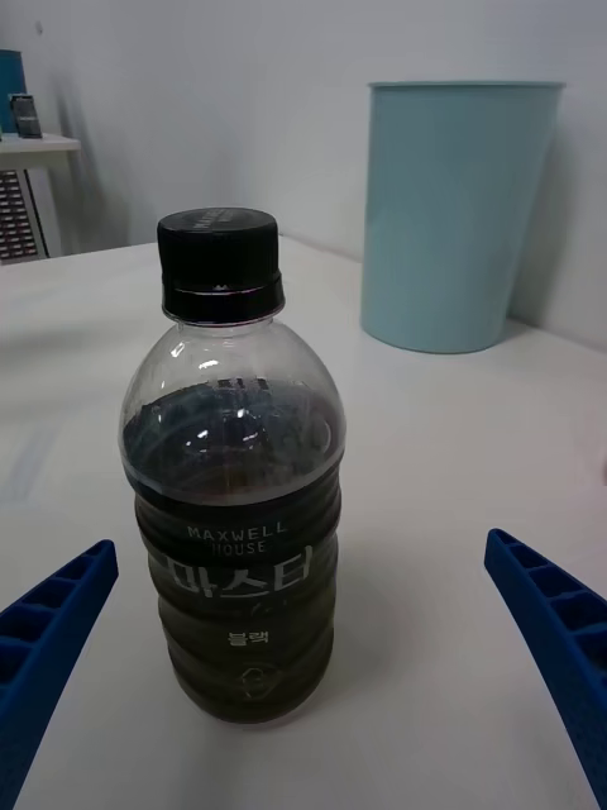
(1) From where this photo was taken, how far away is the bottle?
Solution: 13.0 centimetres
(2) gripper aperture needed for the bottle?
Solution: 6.2 centimetres
